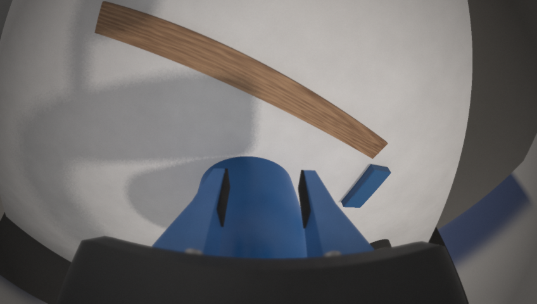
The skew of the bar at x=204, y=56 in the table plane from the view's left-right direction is 31 deg.
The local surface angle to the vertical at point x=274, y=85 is 90 deg.
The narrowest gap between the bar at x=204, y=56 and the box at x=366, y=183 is 1 centimeter.
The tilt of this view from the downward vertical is 41 deg.
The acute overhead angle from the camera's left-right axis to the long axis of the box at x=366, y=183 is 73 deg.
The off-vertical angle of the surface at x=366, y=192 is 90 deg.
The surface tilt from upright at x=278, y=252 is 1 deg.
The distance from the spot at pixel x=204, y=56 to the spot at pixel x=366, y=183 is 18 centimeters.
